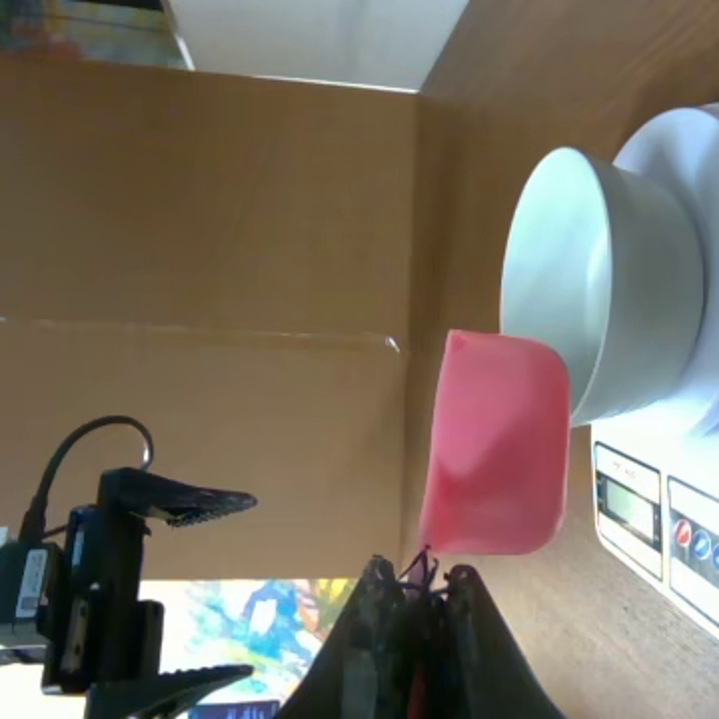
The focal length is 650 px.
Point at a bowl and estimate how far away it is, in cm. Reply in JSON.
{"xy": [574, 250], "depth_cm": 32.4}
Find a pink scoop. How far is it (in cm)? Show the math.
Position in the image: (500, 426)
Endpoints: (488, 551), (513, 337)
Size in the image = sqrt((513 - 488)^2 + (551 - 337)^2) = 215 px
True size: about 3.7 cm
Distance from the camera = focal length * true size / size in the image = 650 * 3.7 / 215 = 11.2 cm
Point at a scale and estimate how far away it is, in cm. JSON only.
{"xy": [712, 458], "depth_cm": 26.3}
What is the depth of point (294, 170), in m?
1.05
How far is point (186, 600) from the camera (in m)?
2.69
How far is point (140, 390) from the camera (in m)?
1.02
